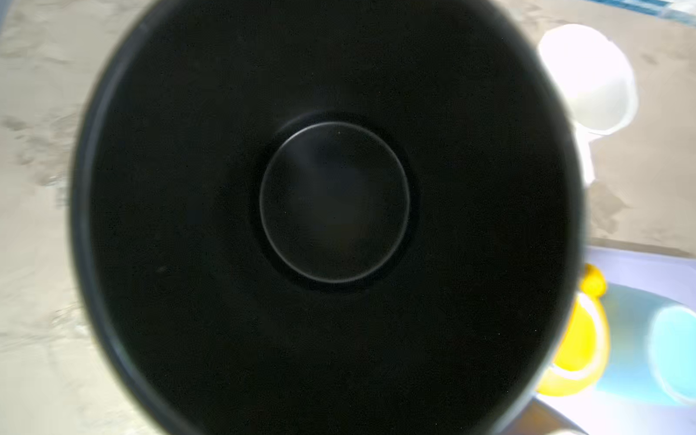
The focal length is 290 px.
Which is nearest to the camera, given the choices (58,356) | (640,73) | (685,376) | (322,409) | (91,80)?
(322,409)

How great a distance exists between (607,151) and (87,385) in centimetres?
55.6

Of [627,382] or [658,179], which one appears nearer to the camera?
[627,382]

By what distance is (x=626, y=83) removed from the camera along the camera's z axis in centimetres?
22.6

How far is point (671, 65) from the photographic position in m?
0.402

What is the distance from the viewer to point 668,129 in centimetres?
38.1

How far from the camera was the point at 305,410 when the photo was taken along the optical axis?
64 millimetres

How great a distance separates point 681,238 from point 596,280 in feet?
0.792

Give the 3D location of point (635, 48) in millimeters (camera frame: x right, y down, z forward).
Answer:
(387, -213, 395)

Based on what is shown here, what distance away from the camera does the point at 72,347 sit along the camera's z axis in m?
0.222

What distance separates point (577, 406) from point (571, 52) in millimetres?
298

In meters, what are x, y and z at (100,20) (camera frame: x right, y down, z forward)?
(-0.239, -0.179, 0.262)

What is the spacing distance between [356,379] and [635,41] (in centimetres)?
56.9

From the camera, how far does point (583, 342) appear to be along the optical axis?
195 millimetres

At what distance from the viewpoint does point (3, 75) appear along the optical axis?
23.9cm

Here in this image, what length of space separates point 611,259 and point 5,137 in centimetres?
59.0

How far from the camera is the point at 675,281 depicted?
13.34 inches

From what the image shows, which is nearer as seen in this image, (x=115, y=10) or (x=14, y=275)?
(x=14, y=275)

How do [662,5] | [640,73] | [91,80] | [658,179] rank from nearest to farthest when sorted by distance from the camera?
1. [91,80]
2. [658,179]
3. [640,73]
4. [662,5]

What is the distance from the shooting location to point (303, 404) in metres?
0.065

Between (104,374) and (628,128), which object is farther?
(628,128)

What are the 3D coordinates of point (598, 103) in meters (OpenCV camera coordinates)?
(0.203, -0.087, 0.239)

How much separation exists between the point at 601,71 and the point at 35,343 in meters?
0.483
